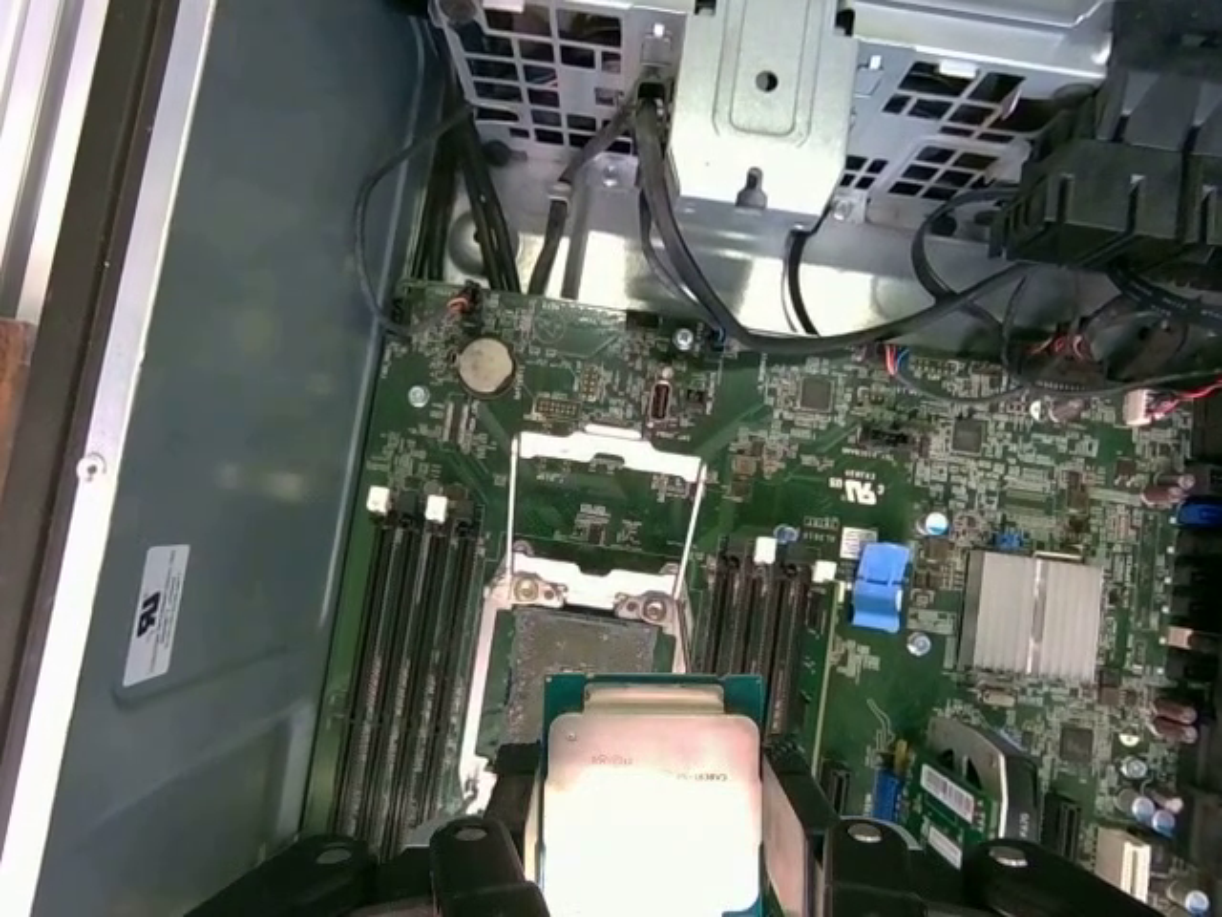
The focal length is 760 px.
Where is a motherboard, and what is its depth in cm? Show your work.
Location: (600, 491)
Endpoints: (344, 560), (1165, 660)
Size in the image = sqrt((1165 - 344)**2 + (660 - 560)**2) = 827 px
Physical size ~ 30.1 cm
Distance = focal length * physical size / size in the image = 760 * 30.1 / 827 = 27.7 cm
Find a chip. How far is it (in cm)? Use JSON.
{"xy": [816, 390], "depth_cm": 28.2}
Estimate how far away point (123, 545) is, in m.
0.150
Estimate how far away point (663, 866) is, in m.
0.146
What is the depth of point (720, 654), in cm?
27.0
